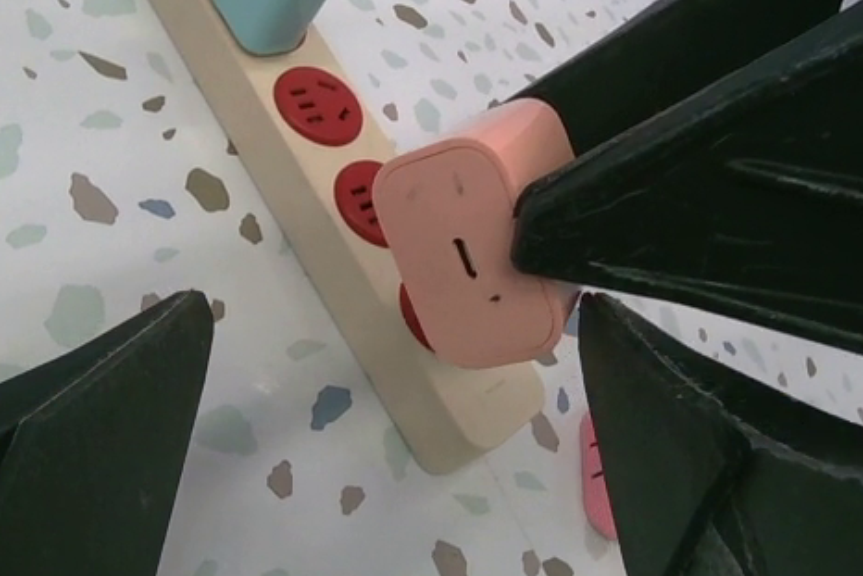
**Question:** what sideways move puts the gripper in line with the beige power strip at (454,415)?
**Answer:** From here, 16 mm to the right.

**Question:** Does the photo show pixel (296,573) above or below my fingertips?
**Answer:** Pixel (296,573) appears below the fingertips in the photo.

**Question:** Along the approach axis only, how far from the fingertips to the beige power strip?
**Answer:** Approx. 22 mm.

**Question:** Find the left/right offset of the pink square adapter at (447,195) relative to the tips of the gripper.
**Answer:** My estimate is 11 mm to the right.

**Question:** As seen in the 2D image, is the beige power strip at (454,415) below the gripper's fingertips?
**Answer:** Yes.

